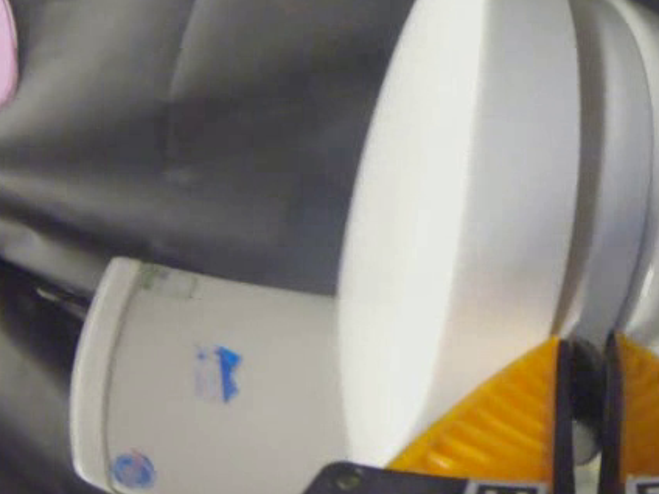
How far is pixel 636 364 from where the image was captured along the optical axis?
111 millimetres

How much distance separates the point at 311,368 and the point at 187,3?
0.52m

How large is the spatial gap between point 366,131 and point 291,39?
0.19m

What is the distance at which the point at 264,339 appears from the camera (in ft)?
1.75

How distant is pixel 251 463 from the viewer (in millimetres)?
419

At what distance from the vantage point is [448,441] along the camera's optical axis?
102 millimetres

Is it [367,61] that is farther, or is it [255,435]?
[367,61]

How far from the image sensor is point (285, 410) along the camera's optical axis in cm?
46.9

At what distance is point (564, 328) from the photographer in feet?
0.43

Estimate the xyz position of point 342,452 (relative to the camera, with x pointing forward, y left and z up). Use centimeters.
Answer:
(43.9, 1.1, -21.2)

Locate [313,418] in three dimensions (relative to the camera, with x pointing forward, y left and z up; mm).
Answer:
(466, 33, -182)

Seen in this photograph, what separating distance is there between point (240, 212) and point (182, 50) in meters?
0.32

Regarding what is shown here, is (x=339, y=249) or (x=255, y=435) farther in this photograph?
(x=339, y=249)

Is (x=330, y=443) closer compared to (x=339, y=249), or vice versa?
(x=330, y=443)

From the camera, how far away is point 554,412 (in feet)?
0.34

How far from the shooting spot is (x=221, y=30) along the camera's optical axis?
61.9 centimetres

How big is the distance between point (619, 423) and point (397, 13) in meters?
0.60
